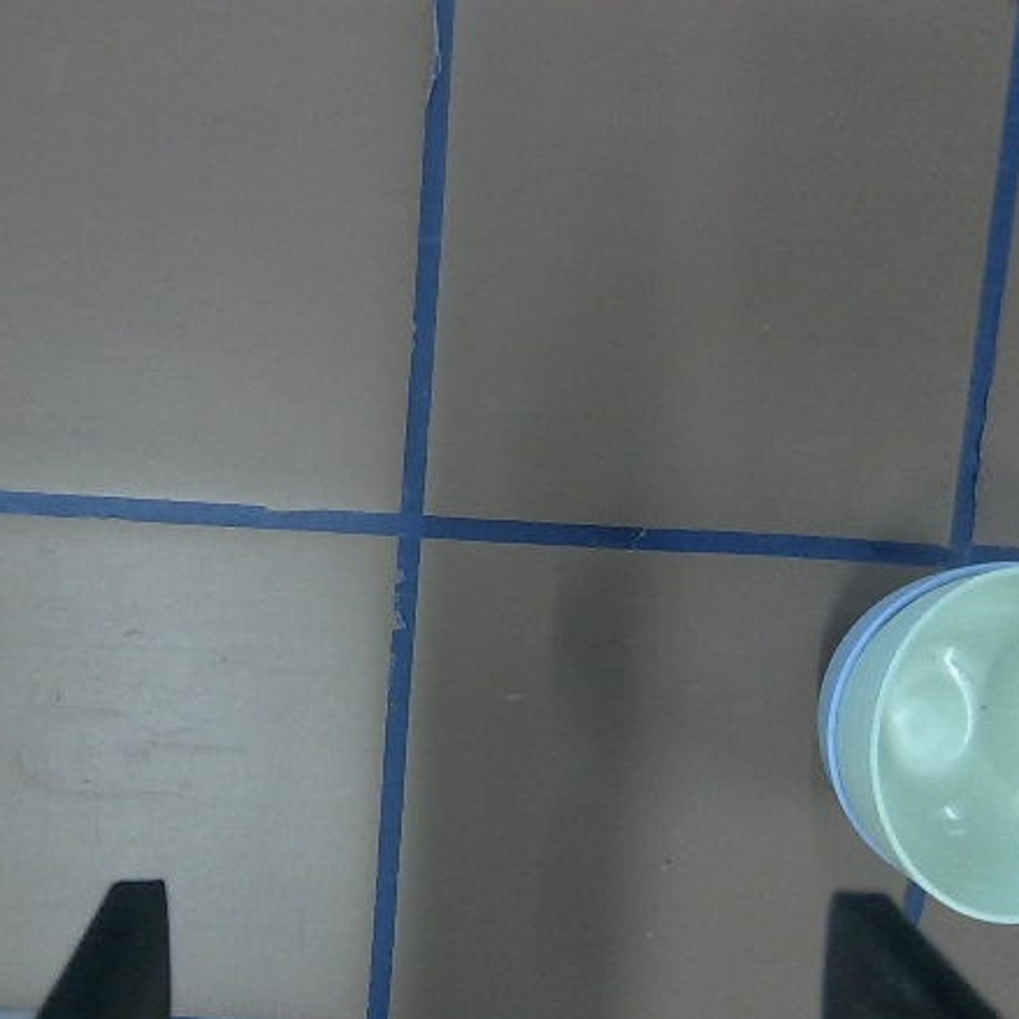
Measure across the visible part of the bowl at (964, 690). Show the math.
True size ≈ 13.4 cm
Edges: (963, 569), (963, 913)
Size in pixels = 913 - 569 = 344 px
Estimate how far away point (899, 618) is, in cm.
43.1
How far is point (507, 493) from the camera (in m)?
0.47
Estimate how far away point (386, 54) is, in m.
0.45
